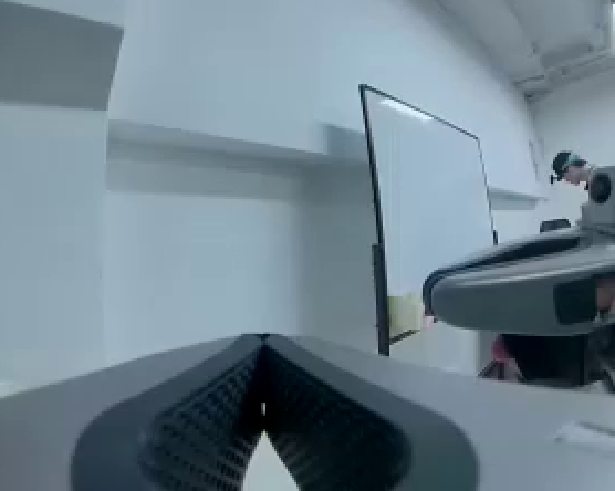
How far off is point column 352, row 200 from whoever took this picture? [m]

The depth is 1.428 m.

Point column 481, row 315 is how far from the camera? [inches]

Maybe 6.3 in.

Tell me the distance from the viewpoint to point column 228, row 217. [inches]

The depth is 41.0 in.

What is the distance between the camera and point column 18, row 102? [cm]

Point column 18, row 102 sits about 50.6 cm away.

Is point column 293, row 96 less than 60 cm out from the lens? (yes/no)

No.

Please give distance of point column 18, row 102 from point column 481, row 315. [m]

I get 0.839 m.

